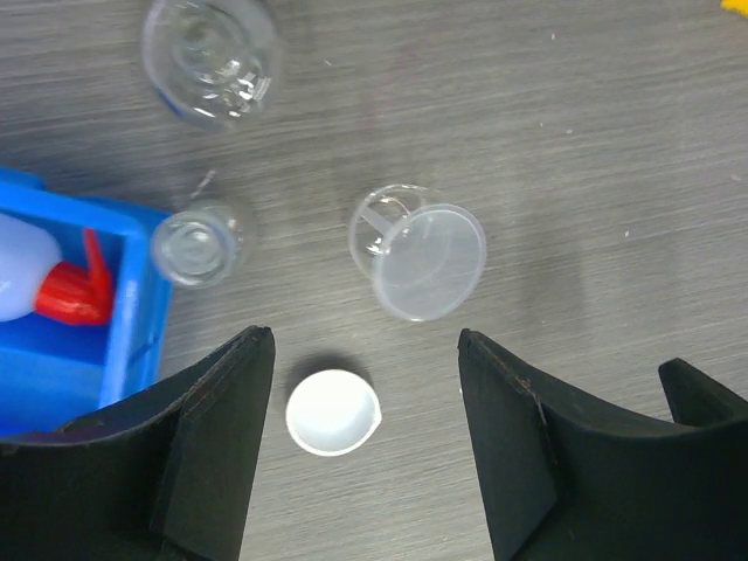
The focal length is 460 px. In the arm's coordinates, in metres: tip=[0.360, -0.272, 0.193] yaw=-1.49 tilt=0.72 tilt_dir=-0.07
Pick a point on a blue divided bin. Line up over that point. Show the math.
Blue divided bin: at (63, 373)
Spot straight below the gripper: (334, 266)
Offset right in the image: about -0.186 m
Offset up in the image: about -0.071 m
Image right, in the arm's axes = (cos(yaw), sin(yaw)) = (cos(-1.49), sin(-1.49)) = (0.081, -0.997)
Image up, in the arm's axes = (-sin(yaw), cos(yaw)) = (0.997, 0.081)
Move = offset right * image right + offset up * image up = -0.186 * (0.081, -0.997) + (-0.071) * (0.997, 0.081) = (-0.086, 0.180) m
Target = tip + move = (0.360, -0.272) + (-0.086, 0.180) = (0.274, -0.092) m
Distance to move = sqrt((-0.086)^2 + 0.180^2) = 0.199 m
Already lined up (within 0.02 m)? 0.199 >= 0.02, so no
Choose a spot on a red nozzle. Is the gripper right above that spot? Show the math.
Red nozzle: at (76, 297)
Spot straight below the gripper: (334, 266)
Offset right in the image: about -0.151 m
Offset up in the image: about -0.010 m
Image right, in the arm's axes = (cos(yaw), sin(yaw)) = (cos(-1.49), sin(-1.49)) = (0.081, -0.997)
Image up, in the arm's axes = (-sin(yaw), cos(yaw)) = (0.997, 0.081)
Move = offset right * image right + offset up * image up = -0.151 * (0.081, -0.997) + (-0.010) * (0.997, 0.081) = (-0.022, 0.150) m
Target = tip + move = (0.360, -0.272) + (-0.022, 0.150) = (0.338, -0.122) m
Distance to move = sqrt((-0.022)^2 + 0.150^2) = 0.152 m
Lined up (within 0.02 m)? 0.152 >= 0.02, so no
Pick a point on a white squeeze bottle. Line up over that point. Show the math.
White squeeze bottle: at (40, 283)
Spot straight below the gripper: (334, 266)
Offset right in the image: about -0.170 m
Offset up in the image: about -0.001 m
Image right, in the arm's axes = (cos(yaw), sin(yaw)) = (cos(-1.49), sin(-1.49)) = (0.081, -0.997)
Image up, in the arm's axes = (-sin(yaw), cos(yaw)) = (0.997, 0.081)
Move = offset right * image right + offset up * image up = -0.170 * (0.081, -0.997) + (-0.001) * (0.997, 0.081) = (-0.015, 0.169) m
Target = tip + move = (0.360, -0.272) + (-0.015, 0.169) = (0.345, -0.103) m
Distance to move = sqrt((-0.015)^2 + 0.169^2) = 0.170 m
Already lined up (within 0.02 m)? 0.170 >= 0.02, so no
